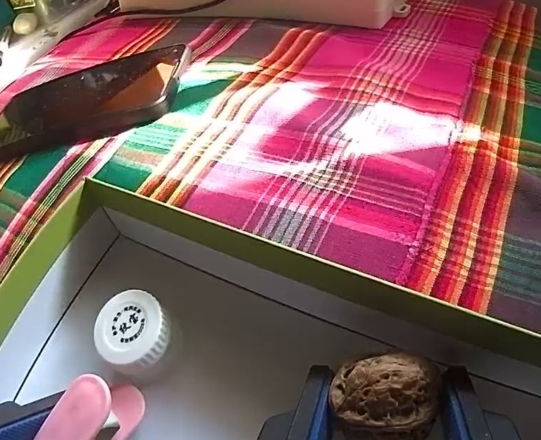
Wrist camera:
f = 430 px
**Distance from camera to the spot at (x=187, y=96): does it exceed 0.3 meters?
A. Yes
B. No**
B.

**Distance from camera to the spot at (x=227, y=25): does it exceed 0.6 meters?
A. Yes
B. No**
B.

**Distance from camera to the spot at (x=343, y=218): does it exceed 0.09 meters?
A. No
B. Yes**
B.

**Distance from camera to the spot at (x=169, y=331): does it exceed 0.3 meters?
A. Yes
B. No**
B.

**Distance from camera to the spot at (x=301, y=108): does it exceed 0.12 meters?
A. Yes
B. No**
A.

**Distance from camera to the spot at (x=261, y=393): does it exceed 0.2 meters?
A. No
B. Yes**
A.

